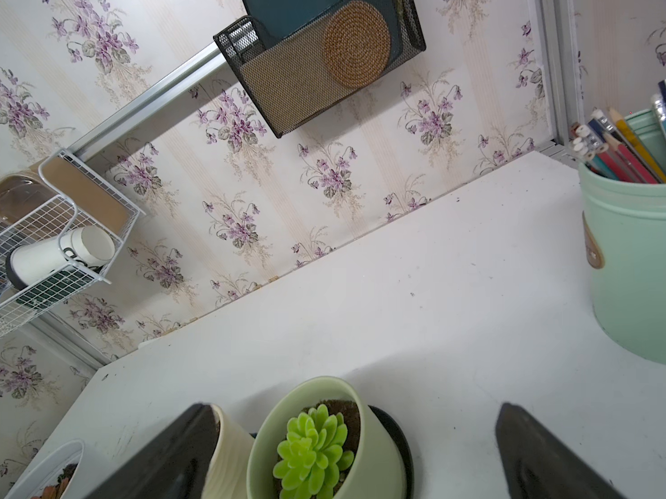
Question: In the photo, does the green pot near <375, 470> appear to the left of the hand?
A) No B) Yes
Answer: A

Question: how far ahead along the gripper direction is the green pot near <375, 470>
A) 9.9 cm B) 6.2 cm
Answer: B

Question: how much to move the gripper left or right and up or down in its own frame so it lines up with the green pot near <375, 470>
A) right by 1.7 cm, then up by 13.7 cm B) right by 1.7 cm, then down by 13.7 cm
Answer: B

